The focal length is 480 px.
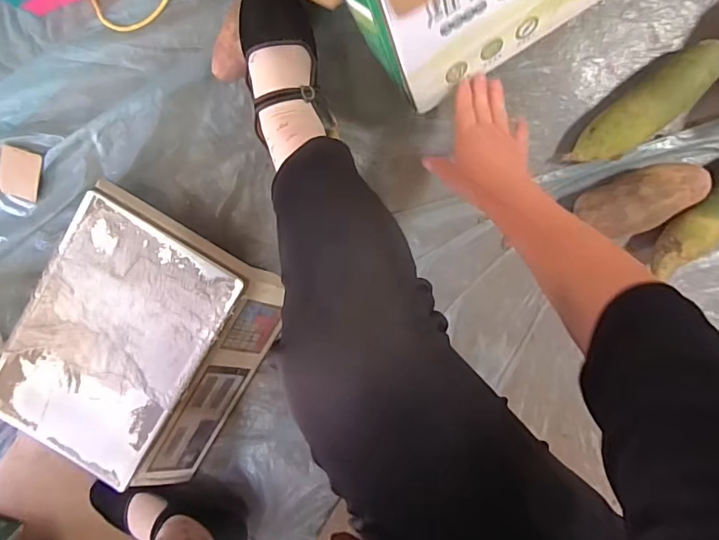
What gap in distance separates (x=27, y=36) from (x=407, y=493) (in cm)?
74.5

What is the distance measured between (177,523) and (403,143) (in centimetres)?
59.2

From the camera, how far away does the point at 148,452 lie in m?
0.649

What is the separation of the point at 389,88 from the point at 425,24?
0.182m

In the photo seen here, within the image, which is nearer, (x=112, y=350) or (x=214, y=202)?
(x=112, y=350)

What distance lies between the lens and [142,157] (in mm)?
645

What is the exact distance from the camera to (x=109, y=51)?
605 mm

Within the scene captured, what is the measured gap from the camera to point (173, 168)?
655 mm

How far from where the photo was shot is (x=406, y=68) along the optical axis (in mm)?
502

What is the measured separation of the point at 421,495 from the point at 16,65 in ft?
2.458

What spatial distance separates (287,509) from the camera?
795 millimetres

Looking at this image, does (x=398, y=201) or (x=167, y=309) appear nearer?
(x=167, y=309)

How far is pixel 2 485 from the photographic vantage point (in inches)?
30.51

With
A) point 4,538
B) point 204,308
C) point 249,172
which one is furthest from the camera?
point 4,538

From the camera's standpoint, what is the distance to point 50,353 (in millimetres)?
604

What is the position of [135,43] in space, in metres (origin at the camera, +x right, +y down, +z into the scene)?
(-0.316, -0.319, 0.614)

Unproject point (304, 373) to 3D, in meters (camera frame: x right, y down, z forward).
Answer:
(-0.037, 0.064, 0.316)

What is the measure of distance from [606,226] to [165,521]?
2.309 feet

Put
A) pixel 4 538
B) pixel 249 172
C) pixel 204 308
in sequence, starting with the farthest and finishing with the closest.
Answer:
1. pixel 4 538
2. pixel 249 172
3. pixel 204 308

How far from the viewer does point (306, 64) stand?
545 millimetres

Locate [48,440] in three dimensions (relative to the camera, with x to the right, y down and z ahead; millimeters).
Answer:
(-416, 225, 628)

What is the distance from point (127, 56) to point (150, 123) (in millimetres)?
100
